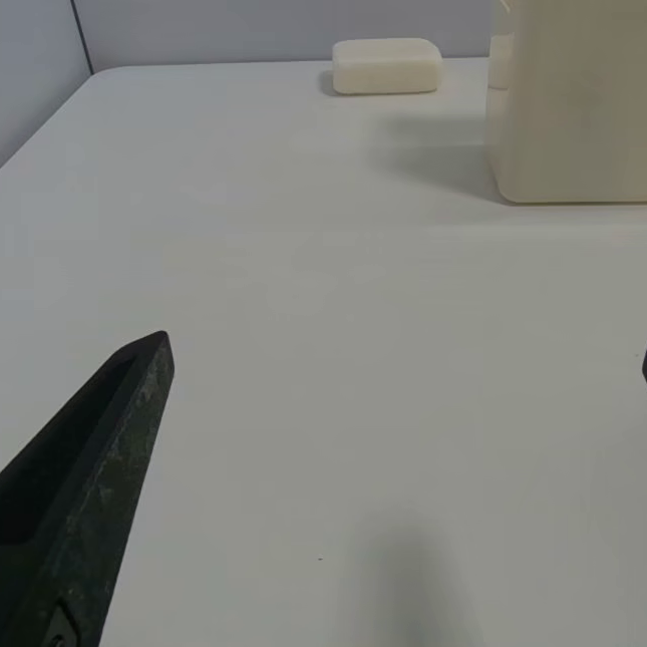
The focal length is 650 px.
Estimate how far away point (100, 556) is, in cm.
8.5
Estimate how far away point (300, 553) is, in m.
0.215
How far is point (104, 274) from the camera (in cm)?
34.2
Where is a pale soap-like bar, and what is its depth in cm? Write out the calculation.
Location: (386, 67)
Opposite edges: (331, 68), (441, 65)
Span in pixels = sqrt((441 - 331)^2 + (68 - 65)^2) = 110 px
Physical span ≈ 8.5 cm
Depth = focal length * physical span / span in pixels = 650 * 8.5 / 110 = 50.2 cm
